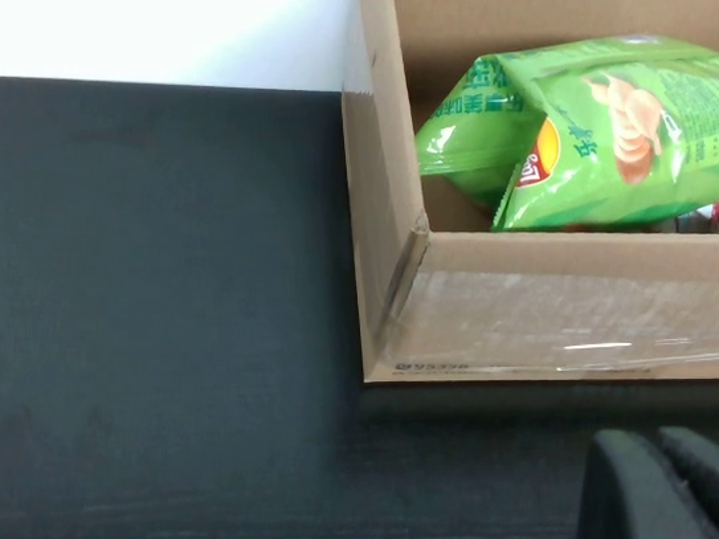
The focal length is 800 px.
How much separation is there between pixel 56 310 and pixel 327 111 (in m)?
0.227

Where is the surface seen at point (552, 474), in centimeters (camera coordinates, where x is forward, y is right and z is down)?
(42.8, 10.3, 10.9)

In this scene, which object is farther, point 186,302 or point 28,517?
point 186,302

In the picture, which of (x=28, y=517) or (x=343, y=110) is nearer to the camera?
(x=28, y=517)

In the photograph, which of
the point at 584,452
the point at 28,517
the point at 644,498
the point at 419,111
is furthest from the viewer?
the point at 419,111

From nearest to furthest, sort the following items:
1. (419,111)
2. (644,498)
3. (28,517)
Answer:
(644,498) → (28,517) → (419,111)

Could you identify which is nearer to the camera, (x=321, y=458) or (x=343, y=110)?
(x=321, y=458)

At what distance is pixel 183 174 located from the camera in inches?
19.93

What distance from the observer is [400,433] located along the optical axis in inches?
16.86

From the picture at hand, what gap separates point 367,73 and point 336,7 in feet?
0.323

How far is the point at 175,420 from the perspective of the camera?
0.414m

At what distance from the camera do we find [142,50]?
0.517 m

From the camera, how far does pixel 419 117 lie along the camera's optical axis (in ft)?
1.756

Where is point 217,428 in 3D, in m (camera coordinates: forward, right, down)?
(0.415, -0.074, 0.083)

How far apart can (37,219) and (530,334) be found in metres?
0.292

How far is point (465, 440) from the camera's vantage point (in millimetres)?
432

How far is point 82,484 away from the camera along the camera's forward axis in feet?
1.278

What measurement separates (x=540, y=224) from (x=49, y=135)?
0.324 metres

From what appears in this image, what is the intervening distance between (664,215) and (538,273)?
86 millimetres

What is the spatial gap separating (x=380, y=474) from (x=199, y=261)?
0.164 m

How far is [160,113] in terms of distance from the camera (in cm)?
53.2

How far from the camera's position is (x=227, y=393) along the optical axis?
426 millimetres

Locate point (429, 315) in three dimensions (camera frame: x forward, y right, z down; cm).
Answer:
(36.2, 3.2, 2.1)
